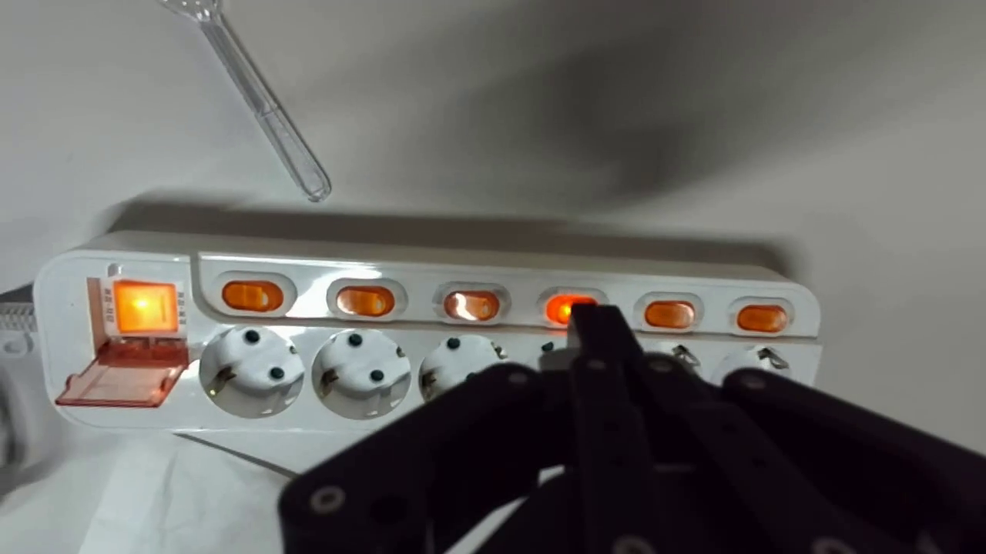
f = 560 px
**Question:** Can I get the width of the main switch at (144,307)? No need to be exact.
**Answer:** around 1in

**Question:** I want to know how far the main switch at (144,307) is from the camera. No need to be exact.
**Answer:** around 8in

